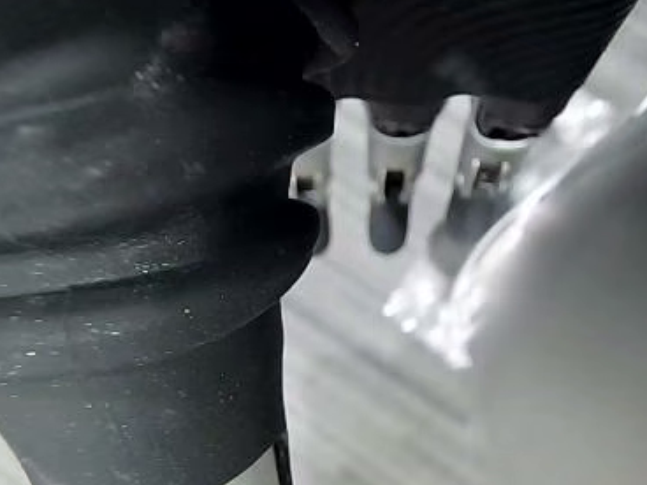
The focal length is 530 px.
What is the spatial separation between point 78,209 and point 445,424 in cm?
62.0

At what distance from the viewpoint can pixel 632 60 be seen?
0.58 metres

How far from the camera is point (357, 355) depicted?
2.020 feet

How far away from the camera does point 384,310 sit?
60.7cm

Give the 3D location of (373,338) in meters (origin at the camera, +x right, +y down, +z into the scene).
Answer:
(0.059, 0.112, 0.611)

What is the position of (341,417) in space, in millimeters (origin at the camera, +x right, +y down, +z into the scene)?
(23, 211, 625)

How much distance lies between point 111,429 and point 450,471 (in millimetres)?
628

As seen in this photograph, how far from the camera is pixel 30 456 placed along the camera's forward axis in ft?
0.20

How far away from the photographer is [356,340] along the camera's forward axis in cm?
61.5

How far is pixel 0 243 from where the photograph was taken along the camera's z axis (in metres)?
0.05

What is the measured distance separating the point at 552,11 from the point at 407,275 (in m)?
0.53

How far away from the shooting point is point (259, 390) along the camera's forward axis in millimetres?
66

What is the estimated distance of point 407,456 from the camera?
0.61 metres

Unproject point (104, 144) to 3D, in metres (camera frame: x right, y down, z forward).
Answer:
(-0.018, -0.008, 0.046)

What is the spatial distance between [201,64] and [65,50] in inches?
0.42

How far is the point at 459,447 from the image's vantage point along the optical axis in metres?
0.60
